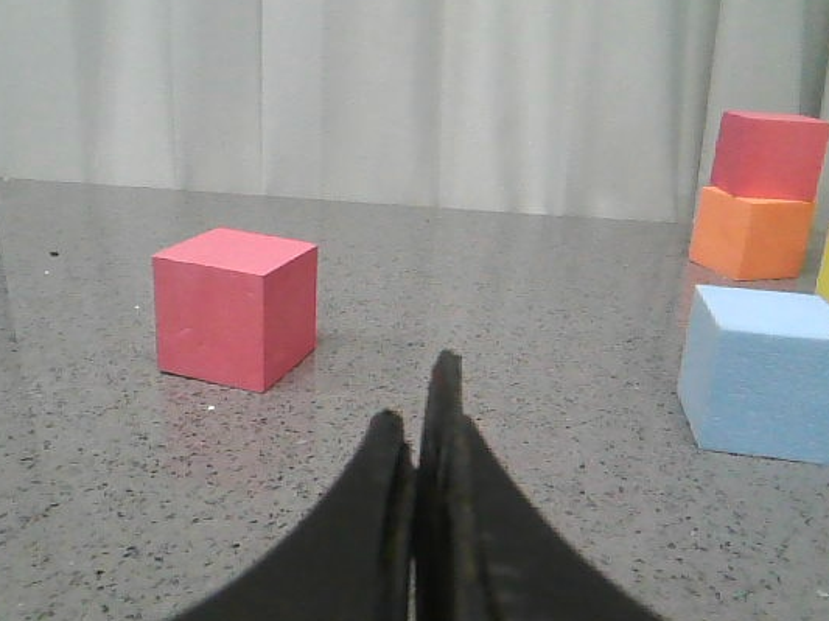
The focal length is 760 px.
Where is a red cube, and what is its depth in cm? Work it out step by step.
Pixel: (234, 290)
Endpoints: (156, 310), (314, 310)
Apparent span = 314 - 156 = 158 px
Real span ≈ 7.9 cm
Depth = focal length × real span / apparent span = 760 × 7.9 / 158 = 38.0 cm
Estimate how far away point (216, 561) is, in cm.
25.5
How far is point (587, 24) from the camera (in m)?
0.723
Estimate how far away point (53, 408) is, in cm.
34.7
